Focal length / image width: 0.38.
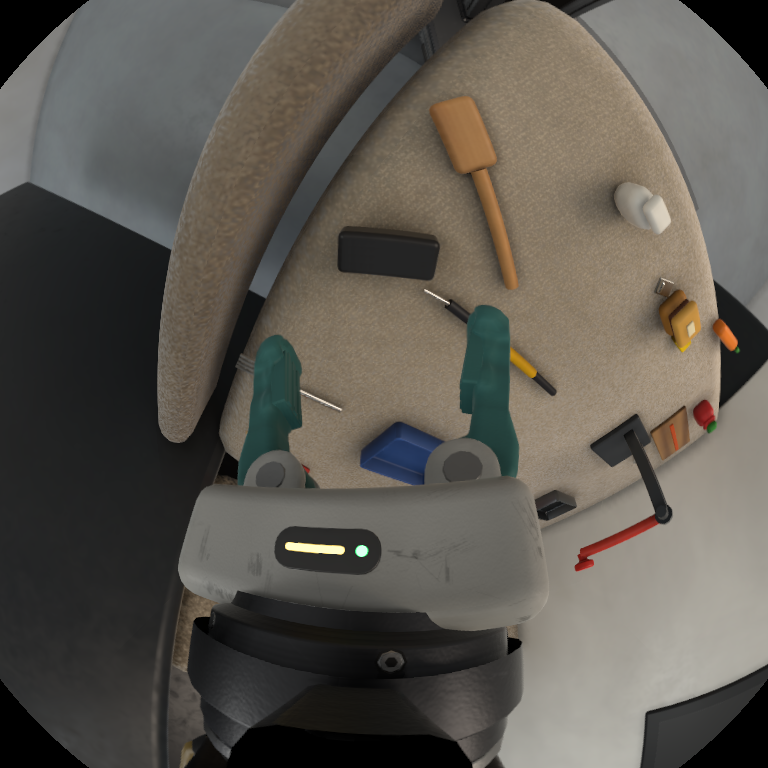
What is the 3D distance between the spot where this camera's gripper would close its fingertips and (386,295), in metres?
0.129

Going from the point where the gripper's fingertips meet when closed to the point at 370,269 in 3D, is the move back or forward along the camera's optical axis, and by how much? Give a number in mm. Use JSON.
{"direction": "forward", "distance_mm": 70}

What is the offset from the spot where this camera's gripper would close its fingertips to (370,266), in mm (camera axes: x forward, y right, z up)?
(69, -7, 62)

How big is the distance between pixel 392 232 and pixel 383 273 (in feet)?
0.098

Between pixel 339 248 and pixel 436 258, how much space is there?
0.218 feet

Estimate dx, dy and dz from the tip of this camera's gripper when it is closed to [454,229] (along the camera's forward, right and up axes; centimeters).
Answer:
(7.3, 5.5, 9.7)

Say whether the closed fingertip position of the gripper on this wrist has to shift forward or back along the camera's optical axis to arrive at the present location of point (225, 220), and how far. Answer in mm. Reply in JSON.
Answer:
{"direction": "forward", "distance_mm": 36}

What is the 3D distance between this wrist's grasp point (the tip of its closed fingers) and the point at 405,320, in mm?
140

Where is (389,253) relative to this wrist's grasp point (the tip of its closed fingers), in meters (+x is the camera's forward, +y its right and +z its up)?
(0.061, 0.006, 0.068)

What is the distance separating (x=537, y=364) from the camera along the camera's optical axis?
28.4 cm

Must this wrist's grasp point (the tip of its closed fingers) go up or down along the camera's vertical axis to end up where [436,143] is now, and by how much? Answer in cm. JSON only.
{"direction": "up", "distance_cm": 14.6}

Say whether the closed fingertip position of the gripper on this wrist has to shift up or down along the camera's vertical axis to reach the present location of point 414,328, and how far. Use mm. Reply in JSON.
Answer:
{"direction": "up", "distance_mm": 31}

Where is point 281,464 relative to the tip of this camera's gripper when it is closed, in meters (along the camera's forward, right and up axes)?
(-0.047, -0.026, -0.041)

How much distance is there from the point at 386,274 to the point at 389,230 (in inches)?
1.25

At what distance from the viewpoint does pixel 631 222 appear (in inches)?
5.81

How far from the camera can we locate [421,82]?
129mm

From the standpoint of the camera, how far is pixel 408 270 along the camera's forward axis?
7.53 inches

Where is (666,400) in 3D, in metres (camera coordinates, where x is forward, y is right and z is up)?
(0.320, 0.465, -0.027)

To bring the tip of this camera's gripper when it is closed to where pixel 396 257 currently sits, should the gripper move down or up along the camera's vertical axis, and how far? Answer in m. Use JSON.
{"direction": "up", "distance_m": 0.066}

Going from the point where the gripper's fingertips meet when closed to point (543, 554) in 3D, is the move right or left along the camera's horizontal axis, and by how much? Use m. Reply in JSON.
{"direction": "right", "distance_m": 0.028}
